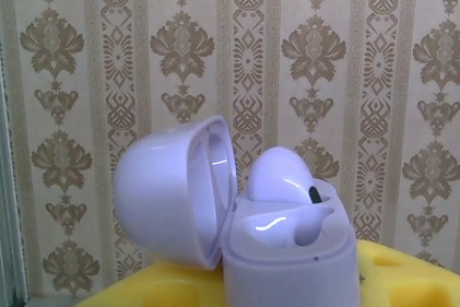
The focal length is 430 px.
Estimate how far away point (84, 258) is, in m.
0.51
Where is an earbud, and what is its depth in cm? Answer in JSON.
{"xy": [279, 176], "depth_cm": 8.2}
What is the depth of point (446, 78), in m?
0.47
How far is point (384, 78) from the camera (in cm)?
46.5
